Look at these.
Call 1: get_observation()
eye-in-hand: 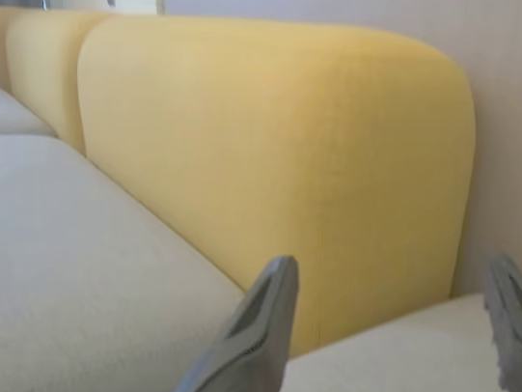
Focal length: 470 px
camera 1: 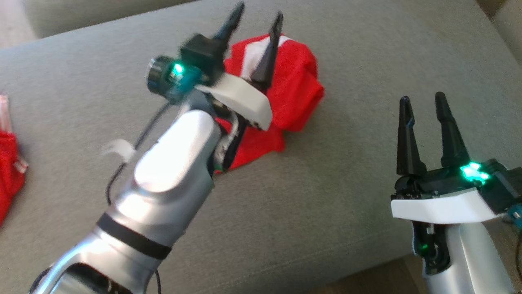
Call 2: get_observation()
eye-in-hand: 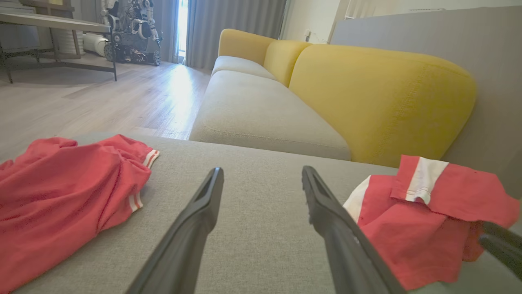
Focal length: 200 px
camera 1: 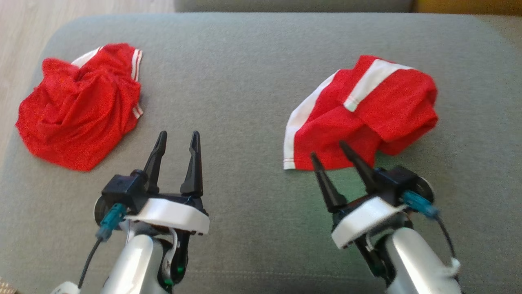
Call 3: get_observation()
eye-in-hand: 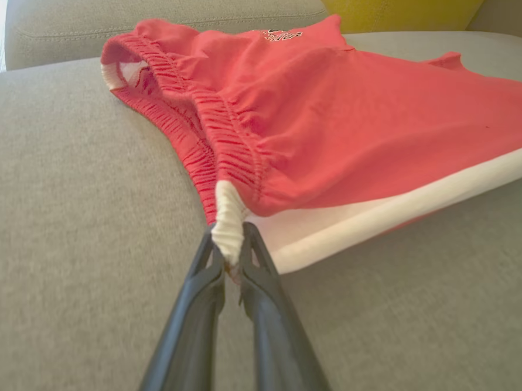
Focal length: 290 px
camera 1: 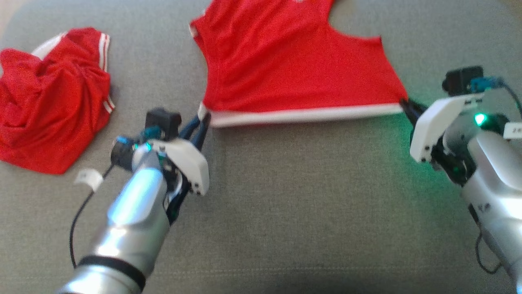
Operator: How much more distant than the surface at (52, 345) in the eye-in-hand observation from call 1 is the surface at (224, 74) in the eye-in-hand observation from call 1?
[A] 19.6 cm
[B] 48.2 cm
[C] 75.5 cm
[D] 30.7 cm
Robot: A
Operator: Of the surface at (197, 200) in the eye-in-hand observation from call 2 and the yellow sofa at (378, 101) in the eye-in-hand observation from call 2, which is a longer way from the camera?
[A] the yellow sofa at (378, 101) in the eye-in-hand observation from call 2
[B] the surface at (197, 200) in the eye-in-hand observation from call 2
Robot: A
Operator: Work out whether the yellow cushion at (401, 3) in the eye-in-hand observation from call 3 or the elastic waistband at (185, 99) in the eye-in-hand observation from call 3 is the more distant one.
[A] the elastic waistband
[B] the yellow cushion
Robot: B
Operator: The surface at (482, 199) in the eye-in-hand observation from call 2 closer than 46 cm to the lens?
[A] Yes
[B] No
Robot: A
